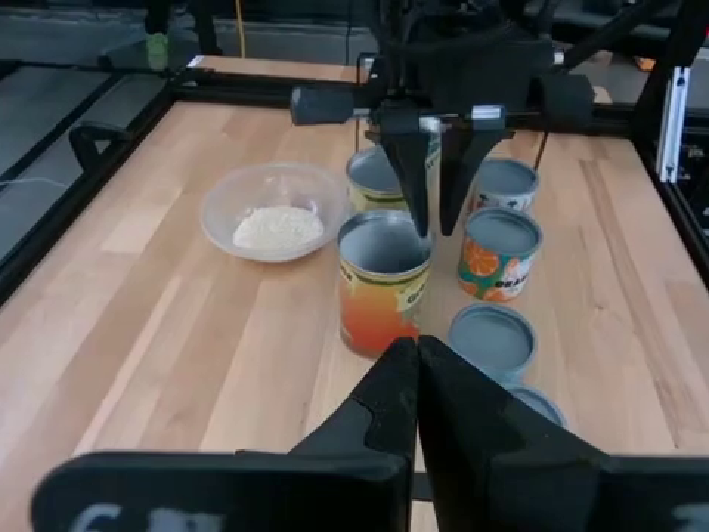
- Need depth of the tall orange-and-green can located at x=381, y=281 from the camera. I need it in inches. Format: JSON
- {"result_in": 12.3}
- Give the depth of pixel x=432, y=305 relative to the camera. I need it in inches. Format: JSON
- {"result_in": 16.6}
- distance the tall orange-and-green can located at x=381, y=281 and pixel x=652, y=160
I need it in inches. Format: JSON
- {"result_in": 22.0}
